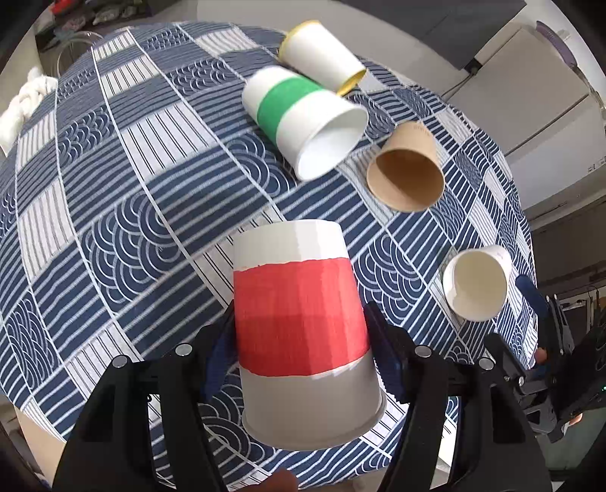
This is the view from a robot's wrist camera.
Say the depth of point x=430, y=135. 194 millimeters
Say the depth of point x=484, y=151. 348 millimeters
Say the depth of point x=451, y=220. 247 millimeters
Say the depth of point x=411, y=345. 78 millimeters
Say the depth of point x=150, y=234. 141 millimeters
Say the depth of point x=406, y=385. 63 millimeters
